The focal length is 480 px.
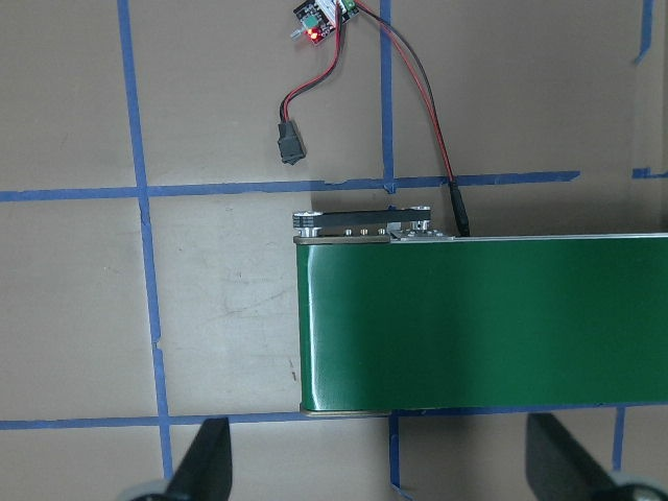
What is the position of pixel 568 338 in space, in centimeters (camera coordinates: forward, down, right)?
(42.2, 7.5, 20.2)

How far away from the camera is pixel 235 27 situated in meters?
0.446

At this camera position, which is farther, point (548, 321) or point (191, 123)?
point (191, 123)

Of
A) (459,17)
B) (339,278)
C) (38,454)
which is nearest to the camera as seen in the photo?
(339,278)

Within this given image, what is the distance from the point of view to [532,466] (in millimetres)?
141

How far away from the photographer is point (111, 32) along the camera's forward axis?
0.445 metres

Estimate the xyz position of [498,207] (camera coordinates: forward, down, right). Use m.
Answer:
(0.476, -0.045, 0.159)

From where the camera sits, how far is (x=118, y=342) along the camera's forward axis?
0.494 meters

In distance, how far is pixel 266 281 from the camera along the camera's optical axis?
48.5cm

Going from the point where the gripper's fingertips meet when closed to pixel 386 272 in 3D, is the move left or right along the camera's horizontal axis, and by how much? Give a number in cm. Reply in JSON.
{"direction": "right", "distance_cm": 3.0}

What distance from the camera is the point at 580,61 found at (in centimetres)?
45.5

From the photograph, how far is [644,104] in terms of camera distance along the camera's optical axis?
1.515ft

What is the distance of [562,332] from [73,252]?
465mm

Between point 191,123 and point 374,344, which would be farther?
point 191,123

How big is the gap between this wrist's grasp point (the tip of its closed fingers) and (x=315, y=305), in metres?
0.256

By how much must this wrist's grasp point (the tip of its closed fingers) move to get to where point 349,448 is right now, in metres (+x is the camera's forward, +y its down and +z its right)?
(0.354, 0.151, 0.001)

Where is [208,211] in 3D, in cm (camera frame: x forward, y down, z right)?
(47.3, -4.0, -12.6)

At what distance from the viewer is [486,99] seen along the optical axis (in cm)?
45.9

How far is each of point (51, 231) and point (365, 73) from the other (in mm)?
341

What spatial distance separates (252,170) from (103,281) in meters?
0.186

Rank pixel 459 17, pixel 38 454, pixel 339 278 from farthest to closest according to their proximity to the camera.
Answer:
1. pixel 38 454
2. pixel 459 17
3. pixel 339 278

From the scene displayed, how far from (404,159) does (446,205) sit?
2.40 inches

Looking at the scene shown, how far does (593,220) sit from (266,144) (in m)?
0.329

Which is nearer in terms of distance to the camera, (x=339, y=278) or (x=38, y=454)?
(x=339, y=278)

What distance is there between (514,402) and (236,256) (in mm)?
292

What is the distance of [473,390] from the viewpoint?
427 mm

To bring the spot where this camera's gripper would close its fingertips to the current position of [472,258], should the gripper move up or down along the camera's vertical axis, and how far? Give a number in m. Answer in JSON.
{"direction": "up", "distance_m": 0.052}
